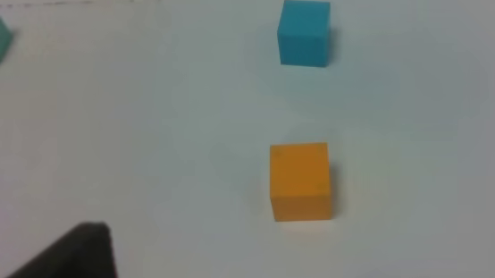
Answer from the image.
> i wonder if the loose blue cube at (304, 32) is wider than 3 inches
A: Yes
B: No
B: No
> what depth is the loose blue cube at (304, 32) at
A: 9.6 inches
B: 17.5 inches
B: 17.5 inches
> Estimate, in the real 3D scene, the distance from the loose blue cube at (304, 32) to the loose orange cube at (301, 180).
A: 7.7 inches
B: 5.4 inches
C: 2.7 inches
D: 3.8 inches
B: 5.4 inches
